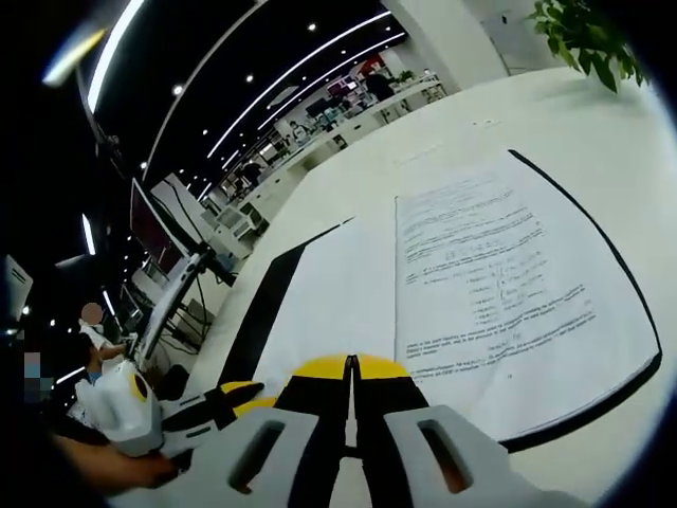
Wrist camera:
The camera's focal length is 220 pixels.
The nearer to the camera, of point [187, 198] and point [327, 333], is point [327, 333].
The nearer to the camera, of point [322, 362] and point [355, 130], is point [322, 362].
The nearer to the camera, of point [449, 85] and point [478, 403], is point [478, 403].
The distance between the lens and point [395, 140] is 58.3 cm.
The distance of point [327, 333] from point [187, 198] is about 516.7 cm.
